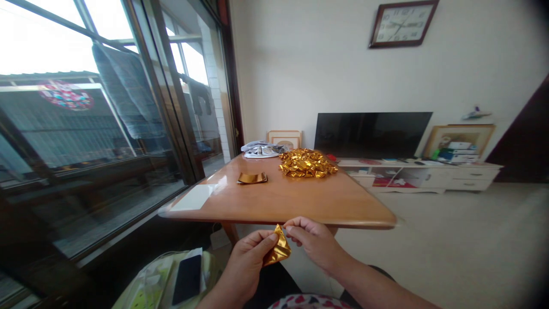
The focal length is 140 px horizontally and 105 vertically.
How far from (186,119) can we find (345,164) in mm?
1728

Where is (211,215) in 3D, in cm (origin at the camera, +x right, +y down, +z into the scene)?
(-22.4, 26.1, 47.5)

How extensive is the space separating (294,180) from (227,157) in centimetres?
142.5

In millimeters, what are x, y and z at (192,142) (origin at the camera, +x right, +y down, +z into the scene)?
(-569, -146, 931)

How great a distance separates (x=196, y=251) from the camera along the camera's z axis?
61.2cm

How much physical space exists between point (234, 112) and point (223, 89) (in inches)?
13.23

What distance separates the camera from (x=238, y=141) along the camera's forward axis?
1763 millimetres

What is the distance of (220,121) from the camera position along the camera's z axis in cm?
170.9

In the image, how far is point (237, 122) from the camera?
166.2cm

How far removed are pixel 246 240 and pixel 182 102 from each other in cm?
97.9

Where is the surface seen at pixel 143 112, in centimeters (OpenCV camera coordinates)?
(-144.0, -66.8, 149.4)

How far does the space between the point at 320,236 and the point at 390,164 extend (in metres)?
2.047

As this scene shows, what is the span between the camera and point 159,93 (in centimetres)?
77.4

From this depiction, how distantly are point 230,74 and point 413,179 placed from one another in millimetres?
2834

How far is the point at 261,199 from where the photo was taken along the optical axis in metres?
0.541

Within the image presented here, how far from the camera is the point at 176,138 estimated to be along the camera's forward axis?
2.927ft

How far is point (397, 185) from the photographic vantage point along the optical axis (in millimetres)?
1808

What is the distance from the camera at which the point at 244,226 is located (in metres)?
0.883
